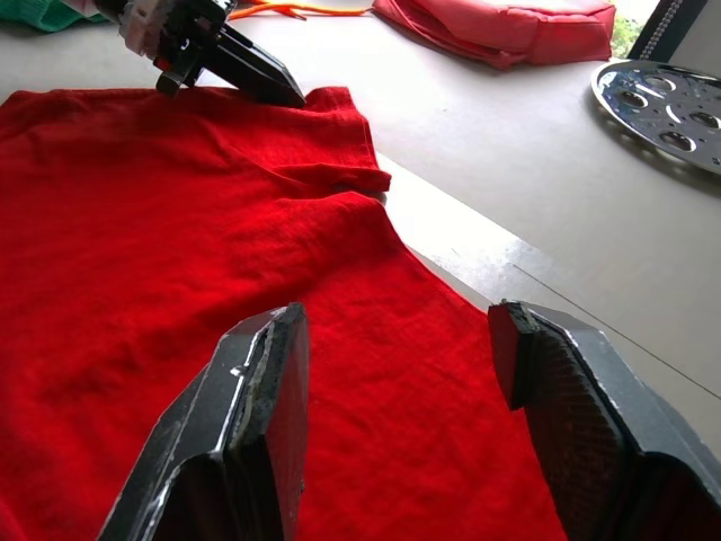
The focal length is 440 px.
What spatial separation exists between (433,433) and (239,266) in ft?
0.367

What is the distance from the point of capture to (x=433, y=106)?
14.24 inches

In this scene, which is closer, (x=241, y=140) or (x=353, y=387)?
(x=353, y=387)

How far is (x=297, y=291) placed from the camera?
20.3 centimetres

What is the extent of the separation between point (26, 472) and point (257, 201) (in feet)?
0.499

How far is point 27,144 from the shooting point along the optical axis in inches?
9.57

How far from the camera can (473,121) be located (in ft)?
1.161

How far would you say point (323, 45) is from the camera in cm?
41.8

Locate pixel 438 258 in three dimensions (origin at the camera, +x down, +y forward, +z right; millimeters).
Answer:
(-5, 242, 43)

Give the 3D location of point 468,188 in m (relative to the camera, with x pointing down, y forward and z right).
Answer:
(-0.052, 0.291, 0.070)

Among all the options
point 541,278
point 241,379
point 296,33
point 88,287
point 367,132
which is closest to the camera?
point 241,379

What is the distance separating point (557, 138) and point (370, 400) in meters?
0.284

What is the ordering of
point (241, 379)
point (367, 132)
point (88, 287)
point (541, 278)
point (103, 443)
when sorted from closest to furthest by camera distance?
point (241, 379)
point (103, 443)
point (88, 287)
point (541, 278)
point (367, 132)

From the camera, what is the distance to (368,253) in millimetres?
223

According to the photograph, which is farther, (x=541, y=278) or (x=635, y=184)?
(x=635, y=184)

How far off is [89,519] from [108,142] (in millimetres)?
204

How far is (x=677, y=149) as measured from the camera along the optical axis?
0.353 metres

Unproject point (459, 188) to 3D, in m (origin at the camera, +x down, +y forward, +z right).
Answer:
(-0.052, 0.290, 0.064)

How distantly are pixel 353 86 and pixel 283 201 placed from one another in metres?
0.175

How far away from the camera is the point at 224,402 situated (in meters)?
0.062

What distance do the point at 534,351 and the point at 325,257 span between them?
0.475 ft

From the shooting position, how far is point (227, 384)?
0.213ft

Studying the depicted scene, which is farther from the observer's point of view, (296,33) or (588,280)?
(296,33)
